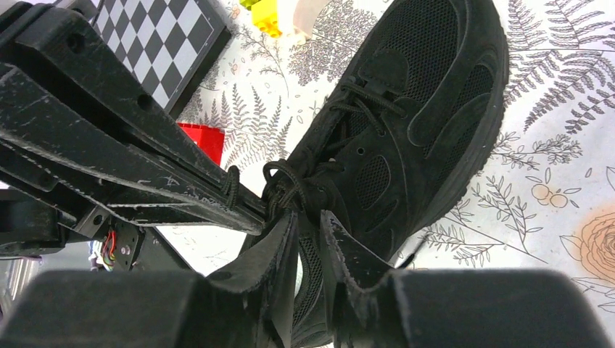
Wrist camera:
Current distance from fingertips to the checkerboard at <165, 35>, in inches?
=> 14.9 in
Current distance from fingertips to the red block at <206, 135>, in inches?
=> 9.2 in
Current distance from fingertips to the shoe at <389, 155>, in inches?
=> 2.4 in
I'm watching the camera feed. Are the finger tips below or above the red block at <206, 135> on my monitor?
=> below
